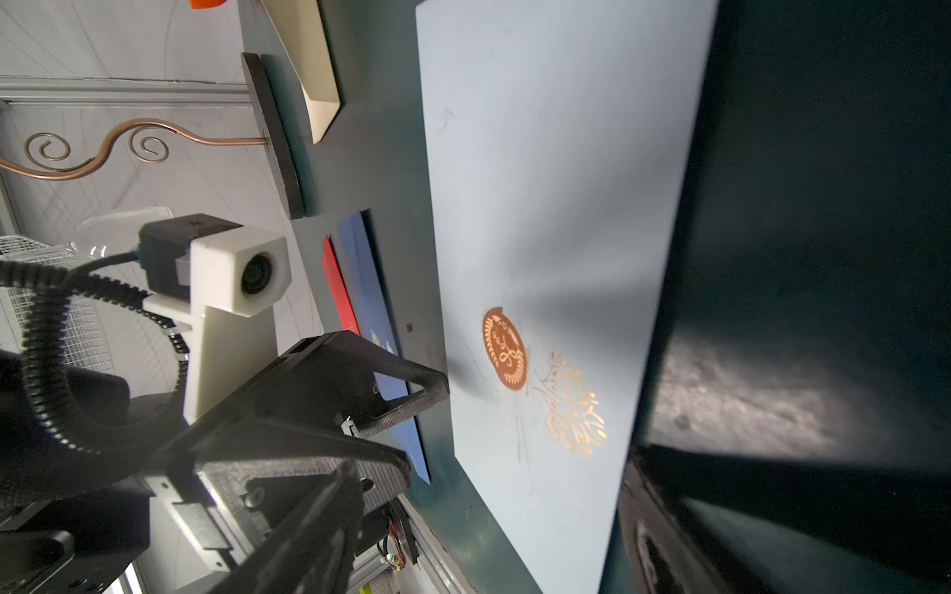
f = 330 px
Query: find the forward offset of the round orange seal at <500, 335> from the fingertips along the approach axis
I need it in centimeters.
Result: 4.9
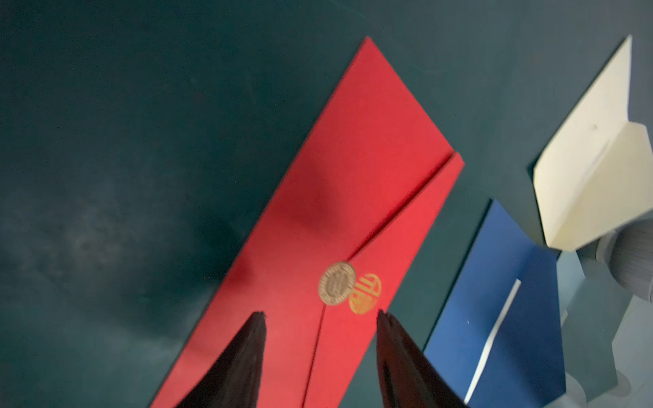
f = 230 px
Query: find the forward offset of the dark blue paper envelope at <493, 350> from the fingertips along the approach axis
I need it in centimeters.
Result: 8.1
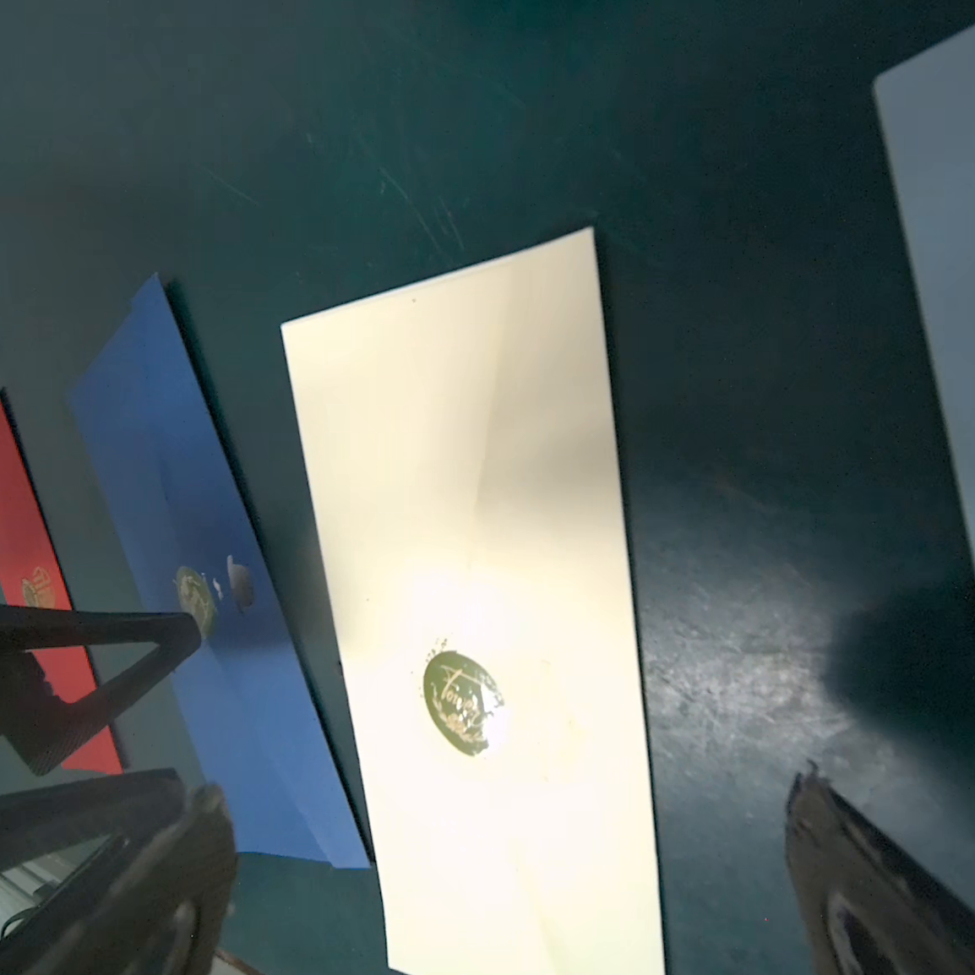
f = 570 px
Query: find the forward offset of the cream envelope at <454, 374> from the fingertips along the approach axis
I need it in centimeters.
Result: 8.4
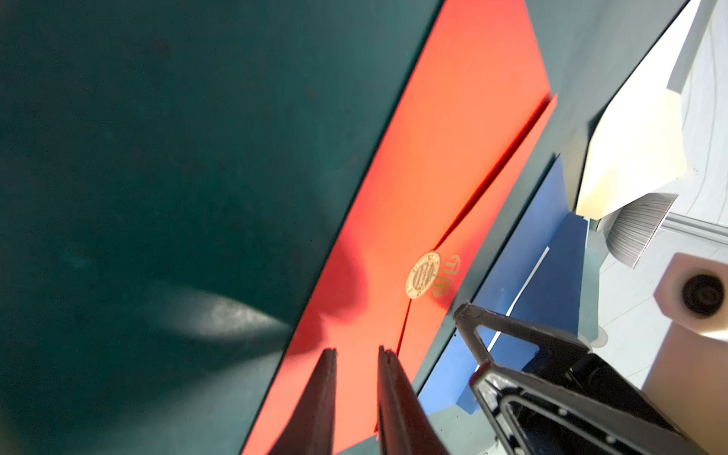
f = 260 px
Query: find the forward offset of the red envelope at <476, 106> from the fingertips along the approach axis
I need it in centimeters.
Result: 5.1
